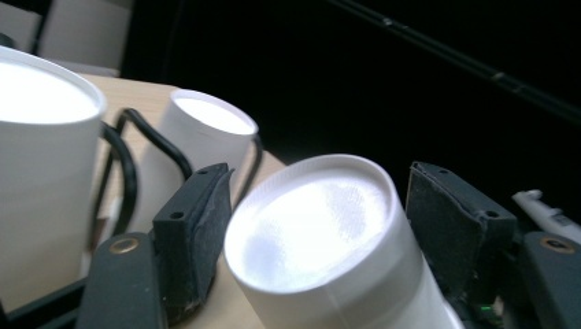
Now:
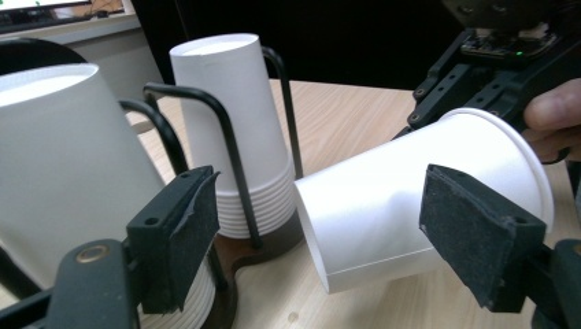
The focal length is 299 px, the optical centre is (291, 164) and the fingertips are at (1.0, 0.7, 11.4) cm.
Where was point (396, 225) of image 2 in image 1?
out of view
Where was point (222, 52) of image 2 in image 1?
[221, 131]
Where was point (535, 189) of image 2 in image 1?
out of view
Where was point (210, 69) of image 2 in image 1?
[201, 137]
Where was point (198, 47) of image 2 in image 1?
[199, 105]
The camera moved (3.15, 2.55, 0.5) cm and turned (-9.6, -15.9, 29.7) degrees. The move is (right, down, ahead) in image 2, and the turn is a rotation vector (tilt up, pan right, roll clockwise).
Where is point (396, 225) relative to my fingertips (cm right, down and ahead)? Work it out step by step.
Same point in image 1: out of view, so can't triangulate
Estimated depth ≈ 11.8 cm
Right of the camera = (x - centre x) · depth / focal length = (396 - 291) · 11.8 / 299 = 4.1 cm
Down from the camera = (y - centre y) · depth / focal length = (225 - 164) · 11.8 / 299 = 2.4 cm
Offset = (right, down, depth) - fingertips = (4.1, 2.4, 11.8) - (1.0, 0.7, 11.4) = (3.1, 1.7, 0.4) cm
Between the fingers? maybe
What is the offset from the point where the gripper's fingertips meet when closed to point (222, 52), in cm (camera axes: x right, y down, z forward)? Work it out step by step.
Same point in image 1: (221, 131)
Lens distortion: small
Without the rotation = (221, 131) rotated by (9.6, 15.9, -29.7) degrees = (281, 101)
Shift in x = 281 - 222 = 59 px
Pixels from centre = 281 - 291 = -10 px
Depth = (focal length · move right - pixels from centre · move ahead) / shift = (299 · 3.15 - (-10) · 0.5) / 59 = (941.85 - (-5)) / 59 = 946.85 / 59 = 16.0 cm
Right of the camera = (x - centre x) · depth / focal length = (222 - 291) · 16.0 / 299 = -3.7 cm
Down from the camera = (y - centre y) · depth / focal length = (52 - 164) · 16.0 / 299 = -6.0 cm
Offset = (right, down, depth) - fingertips = (-3.7, -6.0, 16.0) - (1.0, 0.7, 11.4) = (-4.7, -6.7, 4.6) cm
Between the fingers? no
